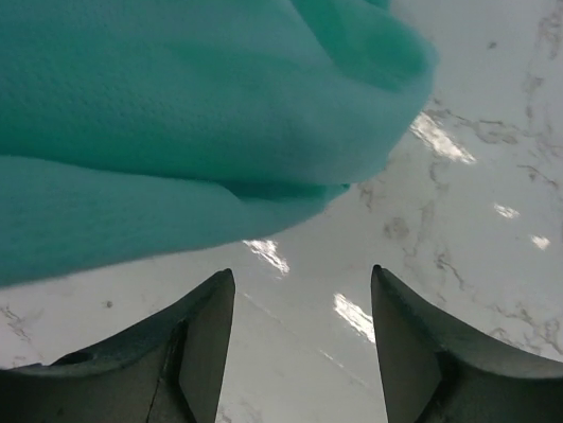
Is the point at (434, 109) less than 8 cm out from the lens? Reply YES or NO. -> NO.
What depth would a depth sensor at the camera report for the point at (496, 260)? Roughly is fine. Use a full sentence. -> The point at (496, 260) lies at roughly 21 cm from the camera.
closer to camera: the point at (120, 370) or the point at (513, 0)? Use a full sentence. -> When the point at (120, 370) and the point at (513, 0) are compared by distance to the camera, the closer is the point at (120, 370).
In three-dimensional space, how far apart are the point at (513, 0) and the point at (340, 392)? Roughly is fine. Use a full sentence. -> The estimated distance from the point at (340, 392) to the point at (513, 0) is 22 cm.
how far is it the point at (434, 109) to the point at (120, 370)
Roughly is fine. Use a full sentence. -> The distance separating the point at (434, 109) and the point at (120, 370) is roughly 18 cm.
How far into the scene is the point at (391, 245), counting from the camera? Roughly is fine. Use a full sentence. -> From the viewpoint of this photo, the point at (391, 245) is 21 cm away.
